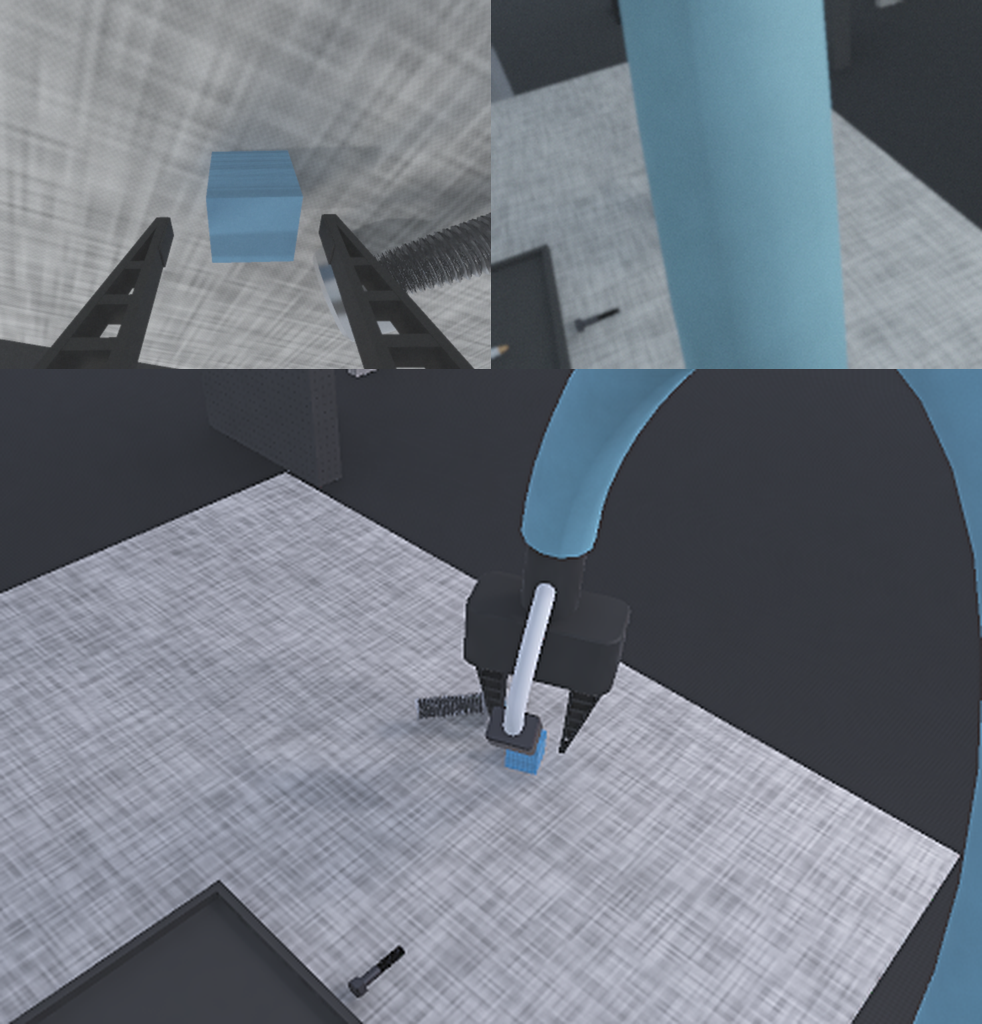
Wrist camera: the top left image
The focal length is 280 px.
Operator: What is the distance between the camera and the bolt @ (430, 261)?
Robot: 10.6cm
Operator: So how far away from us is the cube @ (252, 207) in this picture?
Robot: 8.2cm
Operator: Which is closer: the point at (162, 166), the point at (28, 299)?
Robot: the point at (162, 166)
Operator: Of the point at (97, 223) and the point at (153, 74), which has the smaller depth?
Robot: the point at (153, 74)
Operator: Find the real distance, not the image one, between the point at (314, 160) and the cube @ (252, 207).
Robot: 3.7cm
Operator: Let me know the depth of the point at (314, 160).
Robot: 10.6cm
